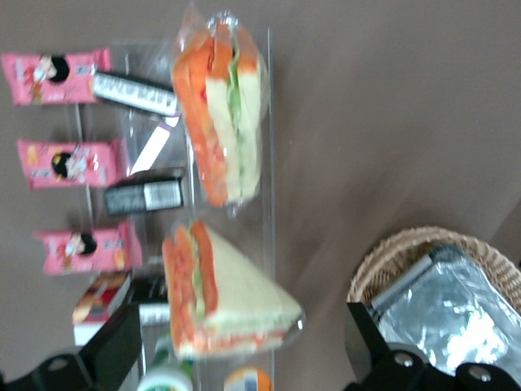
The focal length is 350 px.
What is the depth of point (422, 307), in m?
0.436
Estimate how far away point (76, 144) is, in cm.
38.8
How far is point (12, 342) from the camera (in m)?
0.511
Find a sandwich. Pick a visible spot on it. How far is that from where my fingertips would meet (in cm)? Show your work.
Where the fingertips would meet: pixel (246, 306), depth ≈ 15.5 cm
Sandwich: pixel (229, 310), depth ≈ 23.9 cm
Ahead = object depth - fingertip depth = 23.9 - 15.5 = 8.4 cm
Right of the fingertips ≈ -1.7 cm
Down from the fingertips ≈ 3.2 cm
Total distance = √(ahead² + right² + down²) = √(8.4² + (-1.7)² + 3.2²) = 9.1 cm
